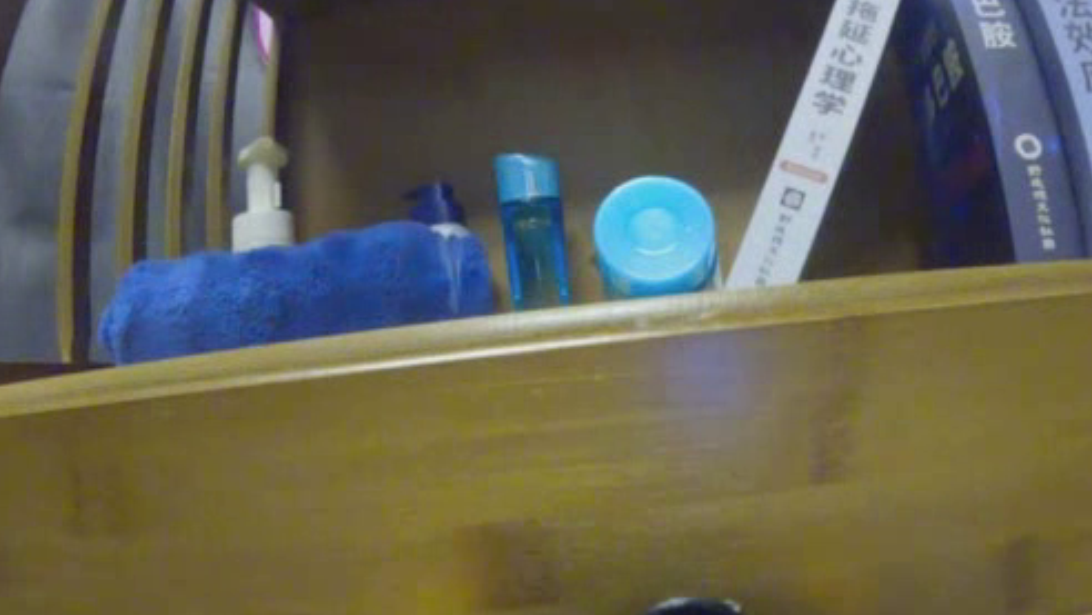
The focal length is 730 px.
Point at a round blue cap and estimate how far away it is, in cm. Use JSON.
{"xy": [658, 240], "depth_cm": 18.1}
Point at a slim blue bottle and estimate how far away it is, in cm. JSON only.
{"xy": [531, 227], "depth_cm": 44.3}
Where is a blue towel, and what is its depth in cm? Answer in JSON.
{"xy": [296, 289], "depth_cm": 27.1}
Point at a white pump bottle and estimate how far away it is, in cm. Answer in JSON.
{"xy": [258, 203], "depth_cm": 42.9}
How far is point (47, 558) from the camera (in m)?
0.156
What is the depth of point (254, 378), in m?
0.157
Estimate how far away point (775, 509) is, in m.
0.159
